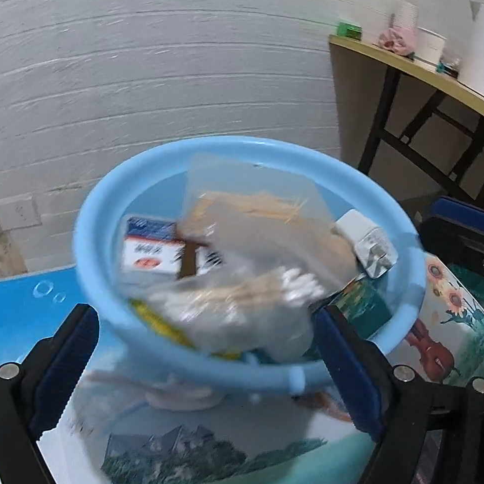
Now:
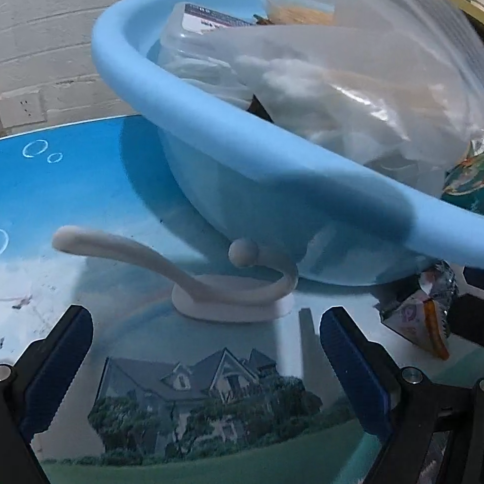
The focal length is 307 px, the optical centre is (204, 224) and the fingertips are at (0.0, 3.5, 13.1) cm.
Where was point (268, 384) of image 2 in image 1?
[209, 446]
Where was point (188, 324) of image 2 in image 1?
[158, 412]
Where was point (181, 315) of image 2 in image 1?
[153, 408]
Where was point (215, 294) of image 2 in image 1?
[171, 395]
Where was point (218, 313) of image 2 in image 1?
[176, 405]
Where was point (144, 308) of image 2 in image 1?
[130, 405]
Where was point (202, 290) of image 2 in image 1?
[164, 393]
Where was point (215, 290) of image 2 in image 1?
[171, 393]
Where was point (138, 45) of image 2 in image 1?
[100, 245]
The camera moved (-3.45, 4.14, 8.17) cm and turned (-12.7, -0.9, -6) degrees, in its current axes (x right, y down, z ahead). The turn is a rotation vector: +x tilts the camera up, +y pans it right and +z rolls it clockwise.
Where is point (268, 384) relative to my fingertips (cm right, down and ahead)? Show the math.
Same point in image 1: (209, 446)
Lens distortion: too large to triangulate
Depth by eye ≈ 11.4 cm
Right of the camera ≈ 2.6 cm
Down from the camera ≈ 6.7 cm
From the fingertips = (right, down, depth) - fingertips = (2.6, 6.7, 11.4) - (0.0, 3.5, 13.1) = (2.6, 3.2, -1.7) cm
Would the fingertips close on that exact spot? no
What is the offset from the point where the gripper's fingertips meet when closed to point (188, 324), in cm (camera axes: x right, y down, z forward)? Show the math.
Same point in image 1: (158, 412)
Lens distortion: too large to triangulate
Depth by eye ≈ 12.9 cm
Right of the camera ≈ -0.7 cm
Down from the camera ≈ 4.4 cm
From the fingertips = (right, down, depth) - fingertips = (-0.7, 4.4, 12.9) - (0.0, 3.5, 13.1) = (-0.7, 0.9, -0.2) cm
Would the fingertips close on that exact spot? yes
